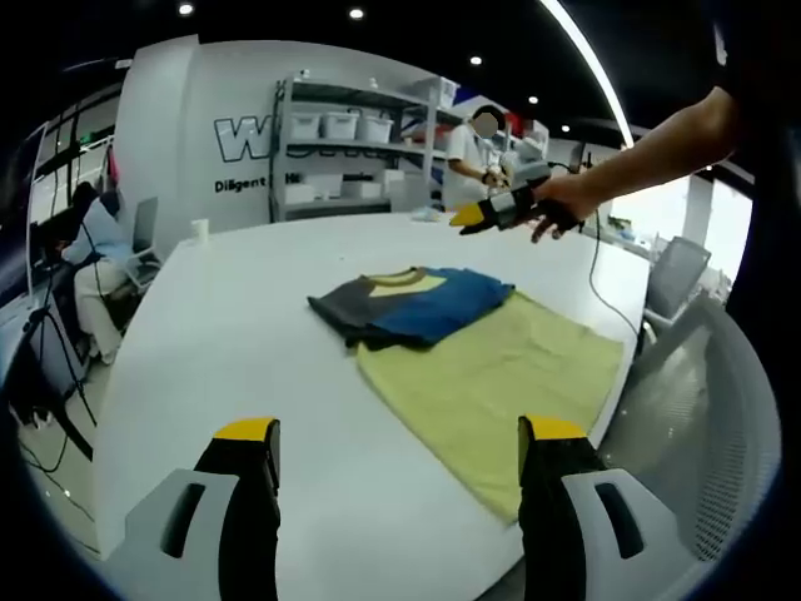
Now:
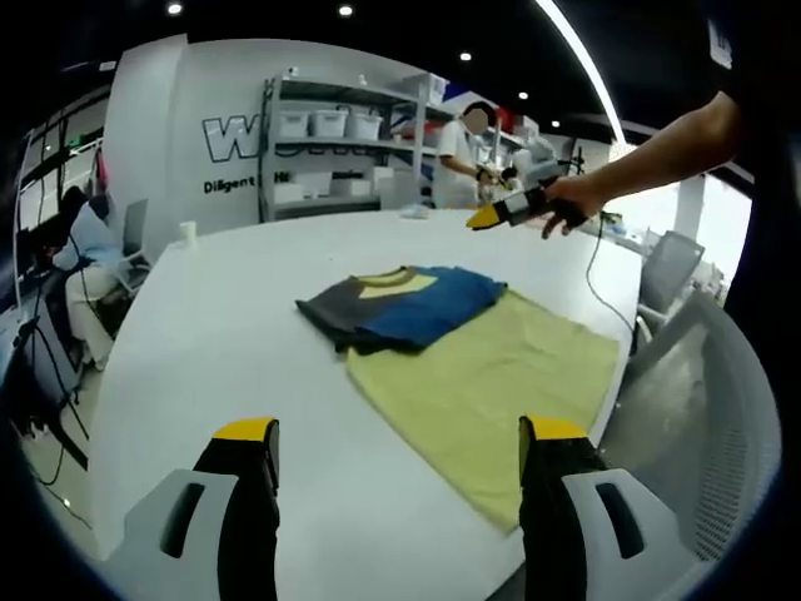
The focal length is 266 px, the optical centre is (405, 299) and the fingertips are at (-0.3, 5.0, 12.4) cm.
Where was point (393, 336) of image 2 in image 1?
[403, 332]
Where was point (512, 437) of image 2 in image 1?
[513, 435]
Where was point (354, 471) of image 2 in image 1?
[361, 462]
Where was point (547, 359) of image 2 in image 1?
[552, 359]
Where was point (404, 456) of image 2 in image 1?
[411, 448]
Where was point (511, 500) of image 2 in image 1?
[512, 494]
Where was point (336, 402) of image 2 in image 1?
[345, 395]
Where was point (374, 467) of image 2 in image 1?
[381, 459]
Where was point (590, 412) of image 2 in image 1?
[591, 410]
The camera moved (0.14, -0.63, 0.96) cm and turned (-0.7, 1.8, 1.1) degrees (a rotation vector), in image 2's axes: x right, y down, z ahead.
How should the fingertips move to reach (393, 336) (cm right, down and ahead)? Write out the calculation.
Match in image 1: (403, 332)
Lens distortion: small
Corrected for the turn = (403, 332) rotated by (0.7, -1.8, -1.1) degrees = (395, 329)
Shift in y = 329 - 336 = -7 px, too small to triangulate
Depth by eye ≈ 32.2 cm
Right of the camera = (x - centre x) × depth / focal length = (393 - 405) × 32.2 / 266 = -1.5 cm
Down from the camera = (y - centre y) × depth / focal length = (336 - 299) × 32.2 / 266 = 4.5 cm
Offset = (right, down, depth) - fingertips = (-1.5, 4.5, 32.2) - (-0.3, 5.0, 12.4) = (-1.2, -0.5, 19.8) cm
Would the fingertips close on that exact spot? no
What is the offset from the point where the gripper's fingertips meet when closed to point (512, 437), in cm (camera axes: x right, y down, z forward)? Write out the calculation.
Match in image 1: (513, 435)
Lens distortion: too large to triangulate
Depth by eye ≈ 20.3 cm
Right of the camera ≈ 9.7 cm
Down from the camera ≈ 12.5 cm
Offset = (right, down, depth) - fingertips = (9.7, 12.5, 20.3) - (-0.3, 5.0, 12.4) = (10.0, 7.5, 7.9) cm
Would the fingertips close on that exact spot? no
